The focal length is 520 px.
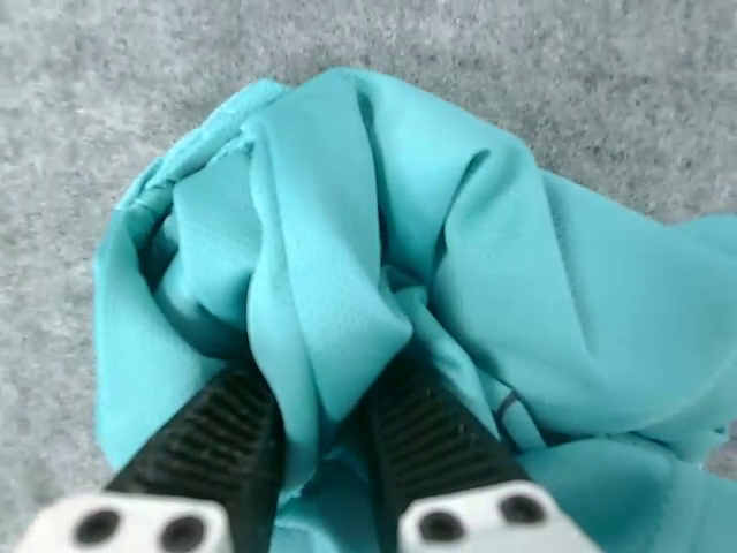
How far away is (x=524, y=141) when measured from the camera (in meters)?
0.14

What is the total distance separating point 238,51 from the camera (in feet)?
0.44

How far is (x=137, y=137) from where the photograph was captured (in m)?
0.14

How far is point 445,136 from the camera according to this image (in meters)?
0.11

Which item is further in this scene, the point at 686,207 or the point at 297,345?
the point at 686,207

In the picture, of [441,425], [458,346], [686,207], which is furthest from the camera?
[686,207]

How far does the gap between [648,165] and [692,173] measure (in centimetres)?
1.2

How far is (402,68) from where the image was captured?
0.14 meters

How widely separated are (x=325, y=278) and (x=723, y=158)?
4.55 inches

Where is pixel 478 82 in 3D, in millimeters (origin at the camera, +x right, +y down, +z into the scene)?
(30, -48, 136)

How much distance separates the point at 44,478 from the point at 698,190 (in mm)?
201

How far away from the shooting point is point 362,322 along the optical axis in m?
0.10

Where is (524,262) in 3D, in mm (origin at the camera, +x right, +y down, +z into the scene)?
(35, -1, 112)

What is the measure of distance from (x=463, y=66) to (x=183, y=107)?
0.07 meters

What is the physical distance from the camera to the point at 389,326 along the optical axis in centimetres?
10.2

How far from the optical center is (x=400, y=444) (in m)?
0.09

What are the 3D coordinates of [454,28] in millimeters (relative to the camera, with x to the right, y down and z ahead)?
(23, -61, 134)

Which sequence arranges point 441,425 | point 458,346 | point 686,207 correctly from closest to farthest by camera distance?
1. point 441,425
2. point 458,346
3. point 686,207

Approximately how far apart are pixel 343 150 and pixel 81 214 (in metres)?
0.08

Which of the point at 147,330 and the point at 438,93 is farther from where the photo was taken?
the point at 438,93

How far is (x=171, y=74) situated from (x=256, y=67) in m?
0.02

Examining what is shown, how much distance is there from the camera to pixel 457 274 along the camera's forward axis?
4.52 inches

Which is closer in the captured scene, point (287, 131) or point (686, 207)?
point (287, 131)
